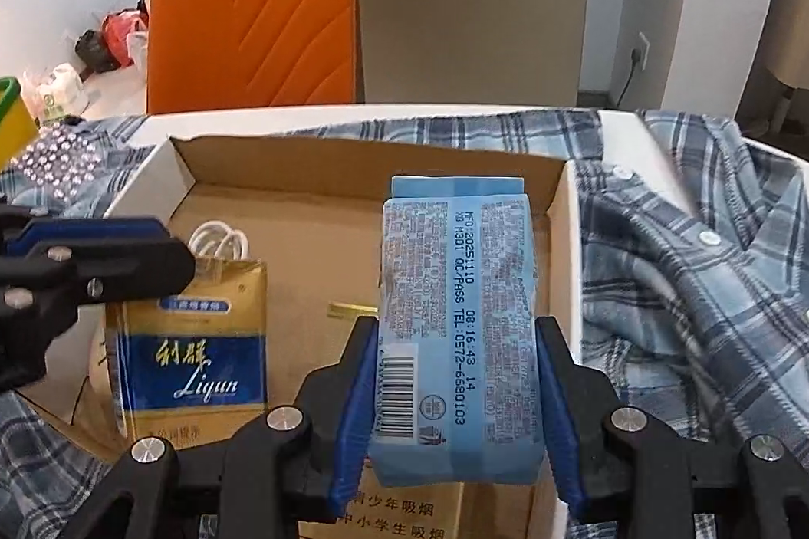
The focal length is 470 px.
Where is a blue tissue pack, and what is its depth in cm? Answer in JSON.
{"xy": [458, 412], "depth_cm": 9.9}
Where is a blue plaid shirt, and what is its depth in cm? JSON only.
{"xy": [701, 325], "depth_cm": 16.9}
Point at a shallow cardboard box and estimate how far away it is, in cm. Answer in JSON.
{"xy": [304, 200], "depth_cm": 26.4}
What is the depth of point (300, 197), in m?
0.266
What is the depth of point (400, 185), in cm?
13.3
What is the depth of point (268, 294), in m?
0.222
